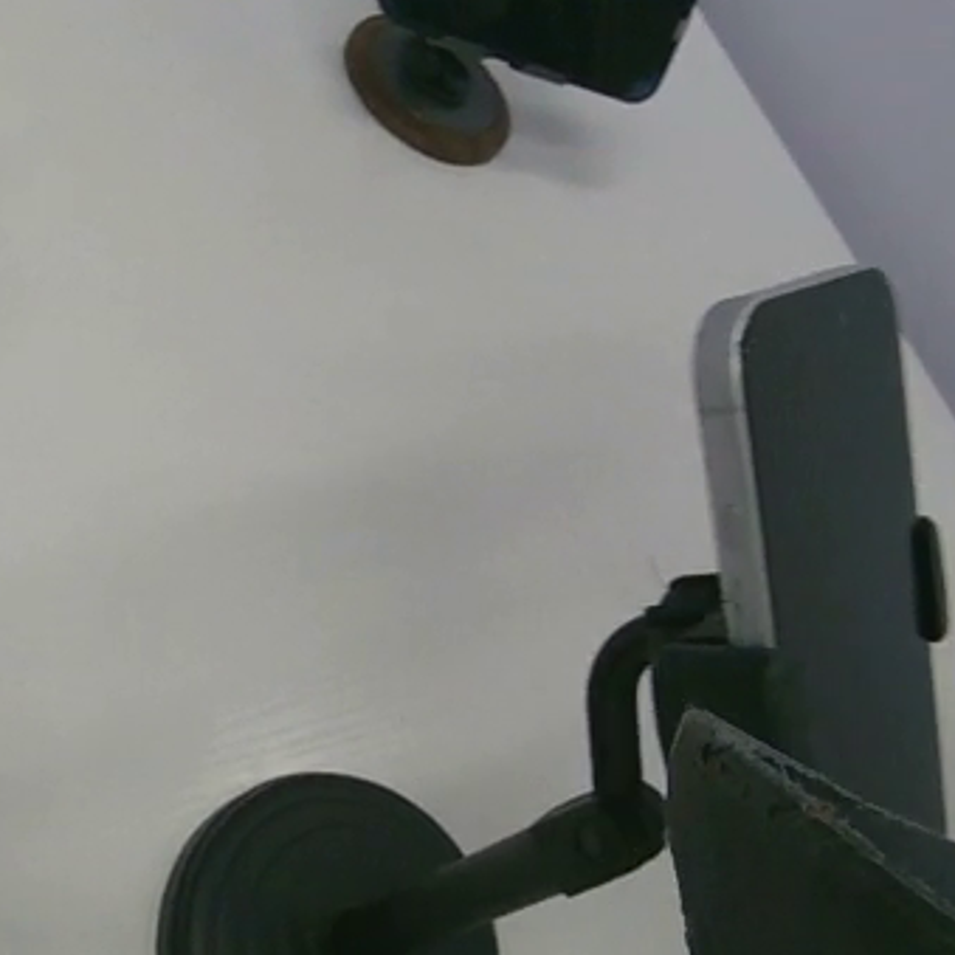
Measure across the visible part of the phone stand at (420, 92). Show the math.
True span ~ 8.9 cm
Edges: (344, 60), (507, 129)
Span in the image = sqrt((507 - 344)**2 + (129 - 60)**2) = 177 px
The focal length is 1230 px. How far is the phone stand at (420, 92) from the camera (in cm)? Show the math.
Depth = focal length * true span / span in the image = 1230 * 8.9 / 177 = 61.8 cm
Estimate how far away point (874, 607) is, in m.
0.22
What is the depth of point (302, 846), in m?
0.38
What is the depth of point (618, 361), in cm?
58.7
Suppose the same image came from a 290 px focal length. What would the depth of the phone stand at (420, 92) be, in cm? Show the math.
Depth = focal length * true span / span in the image = 290 * 8.9 / 177 = 14.6 cm
